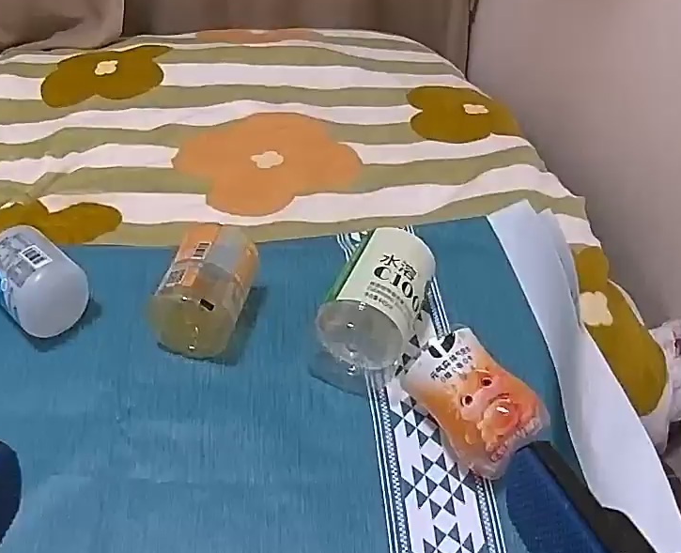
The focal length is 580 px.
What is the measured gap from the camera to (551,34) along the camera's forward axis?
106.5 centimetres

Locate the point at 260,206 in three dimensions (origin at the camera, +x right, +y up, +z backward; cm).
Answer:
(-11.2, 10.0, -81.2)

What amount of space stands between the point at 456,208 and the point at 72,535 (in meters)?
0.649

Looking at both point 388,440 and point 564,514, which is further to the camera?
point 388,440

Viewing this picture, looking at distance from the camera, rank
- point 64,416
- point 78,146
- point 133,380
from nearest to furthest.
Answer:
point 64,416
point 133,380
point 78,146

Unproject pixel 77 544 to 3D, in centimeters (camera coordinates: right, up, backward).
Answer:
(-14.5, -15.4, -27.8)

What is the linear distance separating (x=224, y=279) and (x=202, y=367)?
0.063 meters

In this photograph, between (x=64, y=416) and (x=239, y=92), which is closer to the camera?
(x=64, y=416)

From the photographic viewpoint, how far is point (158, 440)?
1.104 ft

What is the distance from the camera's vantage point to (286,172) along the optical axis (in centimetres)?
87.0

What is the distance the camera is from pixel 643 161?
2.827 ft

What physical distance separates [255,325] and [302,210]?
0.417 meters

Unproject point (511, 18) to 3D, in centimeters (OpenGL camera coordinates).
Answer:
(40.9, 58.8, -119.9)

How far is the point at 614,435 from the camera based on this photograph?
307 millimetres

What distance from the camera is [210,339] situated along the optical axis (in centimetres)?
37.2

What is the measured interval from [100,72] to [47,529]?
0.993 meters

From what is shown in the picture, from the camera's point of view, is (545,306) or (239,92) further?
(239,92)

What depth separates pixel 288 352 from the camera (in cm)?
39.9

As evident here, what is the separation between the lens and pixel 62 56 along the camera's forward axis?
1101mm

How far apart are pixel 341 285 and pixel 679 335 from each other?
66.9cm

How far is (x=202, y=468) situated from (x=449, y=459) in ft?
0.504

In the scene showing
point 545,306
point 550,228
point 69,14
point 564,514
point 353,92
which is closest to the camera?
point 564,514

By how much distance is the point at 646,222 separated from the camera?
0.872 metres
